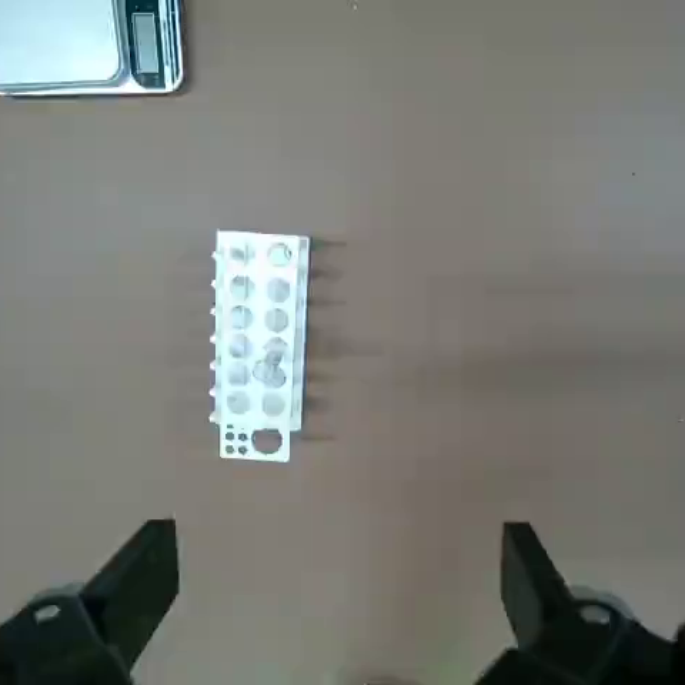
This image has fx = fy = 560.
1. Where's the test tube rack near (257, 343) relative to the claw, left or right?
left
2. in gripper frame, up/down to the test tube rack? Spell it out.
up one centimetre
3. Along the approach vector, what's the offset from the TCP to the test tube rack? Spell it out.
thirty-eight centimetres
